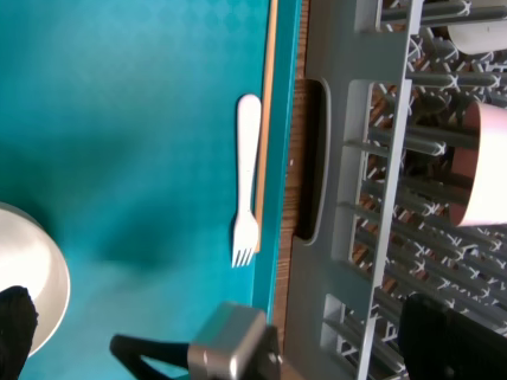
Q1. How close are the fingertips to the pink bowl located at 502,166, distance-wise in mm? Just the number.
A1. 336

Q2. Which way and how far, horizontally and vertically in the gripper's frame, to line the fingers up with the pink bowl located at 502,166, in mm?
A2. 243 to the right; 67 down

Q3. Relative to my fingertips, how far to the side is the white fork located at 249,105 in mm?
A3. 26 to the right

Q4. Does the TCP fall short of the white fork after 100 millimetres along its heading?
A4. Yep.

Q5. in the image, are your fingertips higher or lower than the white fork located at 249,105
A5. Lower.

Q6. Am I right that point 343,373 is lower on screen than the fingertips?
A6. Yep.

